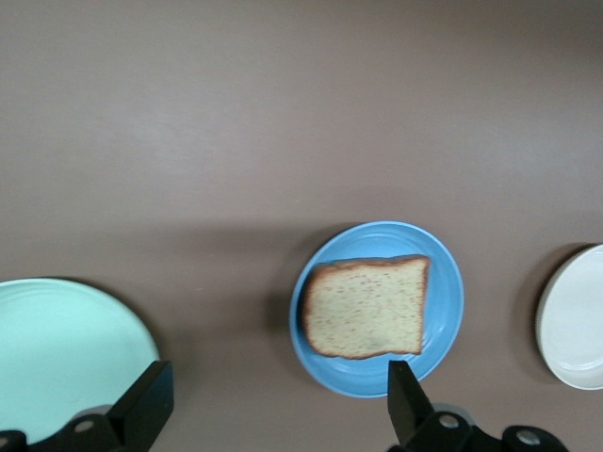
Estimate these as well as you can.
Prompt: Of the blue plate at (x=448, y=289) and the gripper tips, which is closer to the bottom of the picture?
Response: The gripper tips are nearer the bottom of the picture than the blue plate at (x=448, y=289).

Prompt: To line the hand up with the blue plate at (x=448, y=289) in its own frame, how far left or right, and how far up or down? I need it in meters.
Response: Aligning the claw with the blue plate at (x=448, y=289) in the gripper's own frame takes 0.174 meters to the right and 0.028 meters down.

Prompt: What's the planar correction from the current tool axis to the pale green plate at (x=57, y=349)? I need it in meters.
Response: The gripper should go 0.224 meters to the left and 0.066 meters down.

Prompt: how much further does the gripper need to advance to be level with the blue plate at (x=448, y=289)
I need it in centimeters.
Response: The blue plate at (x=448, y=289): 25.2 centimeters.

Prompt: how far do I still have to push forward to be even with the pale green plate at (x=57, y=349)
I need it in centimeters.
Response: Roughly 17.2 centimeters ahead of the tips.

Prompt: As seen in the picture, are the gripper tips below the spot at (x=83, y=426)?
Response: No.

